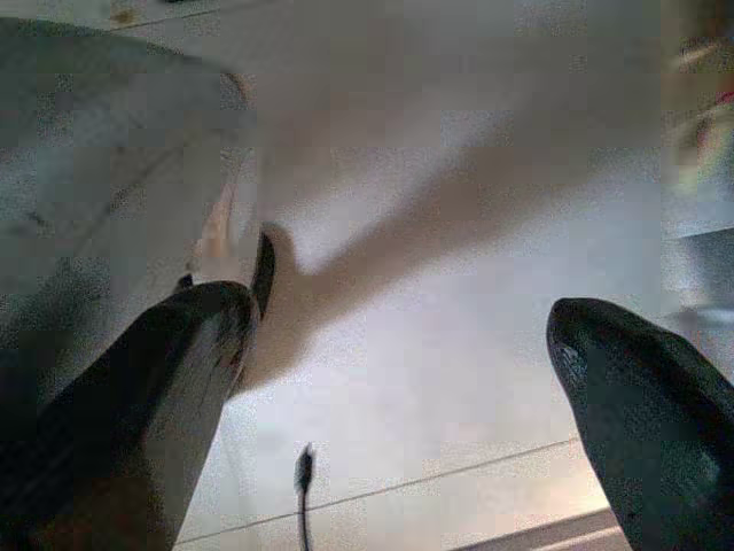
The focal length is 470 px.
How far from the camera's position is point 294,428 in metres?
0.56

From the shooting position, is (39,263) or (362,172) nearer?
(39,263)

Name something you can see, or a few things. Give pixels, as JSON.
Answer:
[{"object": "cable", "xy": [303, 493]}]

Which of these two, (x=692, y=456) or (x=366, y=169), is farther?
(x=366, y=169)

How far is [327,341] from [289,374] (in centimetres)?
6.0

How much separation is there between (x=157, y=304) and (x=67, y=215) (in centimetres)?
3.1

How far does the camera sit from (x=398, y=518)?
590mm

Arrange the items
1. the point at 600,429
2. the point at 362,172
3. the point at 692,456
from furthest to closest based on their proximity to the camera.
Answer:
the point at 362,172, the point at 600,429, the point at 692,456

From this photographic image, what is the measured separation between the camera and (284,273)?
524 mm

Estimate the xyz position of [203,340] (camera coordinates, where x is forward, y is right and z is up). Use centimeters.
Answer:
(7.4, -2.6, -1.1)

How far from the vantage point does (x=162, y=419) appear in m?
0.06

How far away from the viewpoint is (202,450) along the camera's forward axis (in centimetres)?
7.9

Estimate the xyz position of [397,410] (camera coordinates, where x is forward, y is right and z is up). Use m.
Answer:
(0.565, 0.037, -0.170)

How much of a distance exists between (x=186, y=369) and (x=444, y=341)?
507 millimetres

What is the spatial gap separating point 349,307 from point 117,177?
0.44 meters

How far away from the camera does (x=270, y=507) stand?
1.868 ft

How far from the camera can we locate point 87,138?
10.3 centimetres

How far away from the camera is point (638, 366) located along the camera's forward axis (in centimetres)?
7.0
